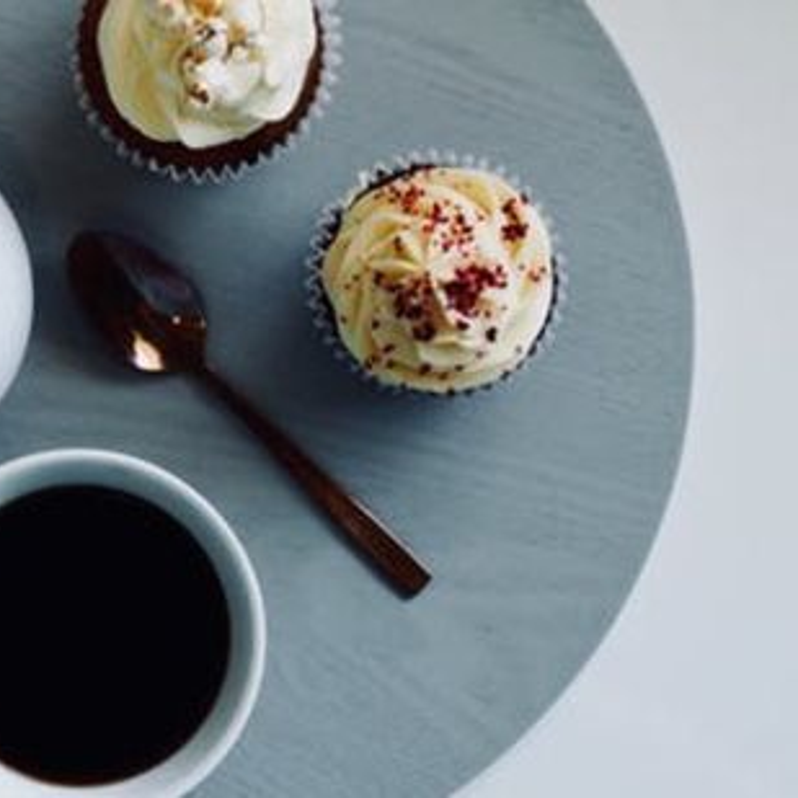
Is it the spoon handle seen at (329, 494) or the copper spoon that's larger?
The copper spoon.
I'm about to grab the white paper cupcake liner seen at (329, 238). How wide is it? A rough figure will do.
About 7 cm.
What would you say the width of the white frosting swirl seen at (440, 280) is? A rough figure will do.
About 6 cm.
please estimate depth for the white paper cupcake liner seen at (329, 238)
A rough figure will do.
About 80 cm.
